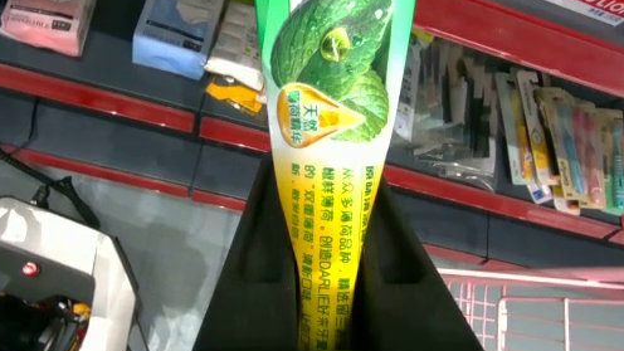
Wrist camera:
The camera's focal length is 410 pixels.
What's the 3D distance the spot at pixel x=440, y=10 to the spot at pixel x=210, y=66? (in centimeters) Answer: Around 43.5cm, point to point.
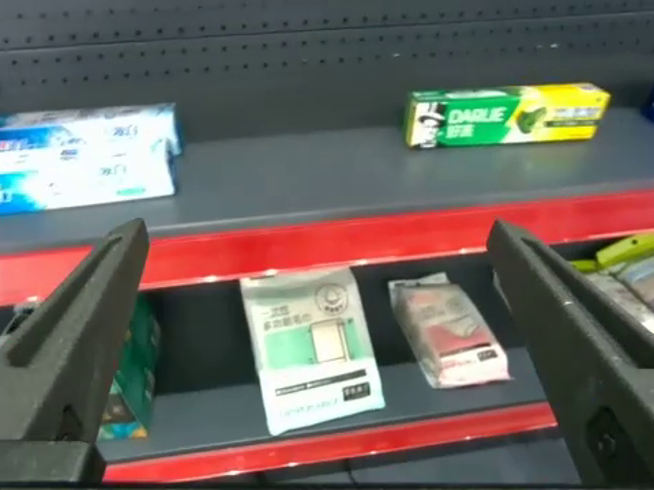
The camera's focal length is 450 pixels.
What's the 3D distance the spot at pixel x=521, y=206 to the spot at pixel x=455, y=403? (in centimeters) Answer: Around 42.8cm, point to point.
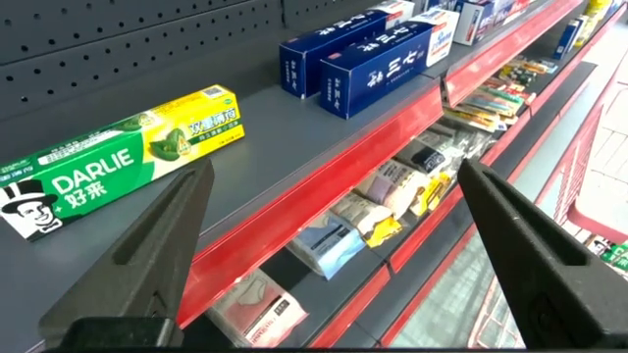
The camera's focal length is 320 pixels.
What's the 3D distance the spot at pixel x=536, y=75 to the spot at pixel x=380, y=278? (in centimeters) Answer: Around 115.8cm, point to point.
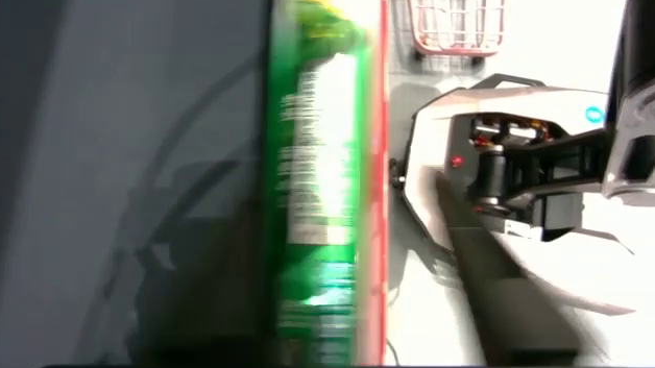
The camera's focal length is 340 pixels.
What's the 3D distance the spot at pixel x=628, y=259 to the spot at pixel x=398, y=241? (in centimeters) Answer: Around 54.0cm, point to point.
